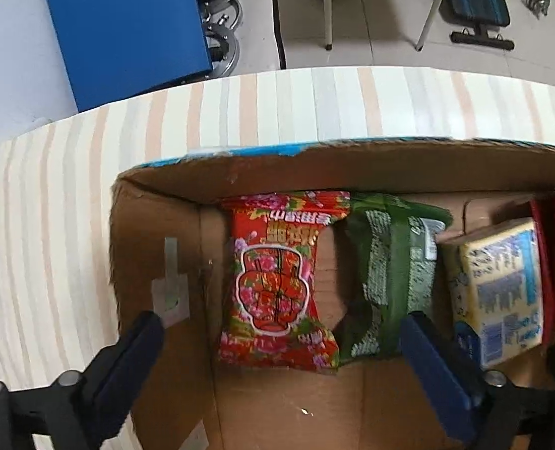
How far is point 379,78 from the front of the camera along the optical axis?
200 millimetres

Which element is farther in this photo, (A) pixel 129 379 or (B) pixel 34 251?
(B) pixel 34 251

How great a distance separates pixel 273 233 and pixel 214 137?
91 mm

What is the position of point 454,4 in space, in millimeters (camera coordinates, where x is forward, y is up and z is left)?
(724, 762, -611)

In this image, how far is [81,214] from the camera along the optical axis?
22.9 cm

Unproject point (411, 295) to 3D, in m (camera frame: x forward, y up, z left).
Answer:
(0.157, -0.040, -0.075)

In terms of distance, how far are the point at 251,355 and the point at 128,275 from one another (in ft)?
0.326

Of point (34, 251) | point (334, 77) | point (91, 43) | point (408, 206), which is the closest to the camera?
point (408, 206)

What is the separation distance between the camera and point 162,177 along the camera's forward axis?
0.125 meters

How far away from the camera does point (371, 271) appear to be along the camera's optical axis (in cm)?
16.9

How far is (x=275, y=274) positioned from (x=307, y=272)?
2.0cm

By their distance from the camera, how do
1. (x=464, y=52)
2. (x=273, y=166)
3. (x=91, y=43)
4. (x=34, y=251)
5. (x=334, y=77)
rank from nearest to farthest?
(x=273, y=166) < (x=334, y=77) < (x=34, y=251) < (x=91, y=43) < (x=464, y=52)

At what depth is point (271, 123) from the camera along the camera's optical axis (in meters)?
0.210

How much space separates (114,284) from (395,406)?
0.707 feet

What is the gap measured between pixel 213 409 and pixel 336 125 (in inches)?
9.06

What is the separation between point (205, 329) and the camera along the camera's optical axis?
20.3 centimetres

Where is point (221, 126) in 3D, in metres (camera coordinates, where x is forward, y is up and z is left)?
(0.214, 0.072, 0.042)

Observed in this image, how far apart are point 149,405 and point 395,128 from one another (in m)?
0.229

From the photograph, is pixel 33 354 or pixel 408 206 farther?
pixel 33 354

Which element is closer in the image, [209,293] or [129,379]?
[129,379]

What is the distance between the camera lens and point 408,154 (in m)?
0.109

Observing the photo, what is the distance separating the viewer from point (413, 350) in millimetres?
94

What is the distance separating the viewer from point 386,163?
0.400 ft
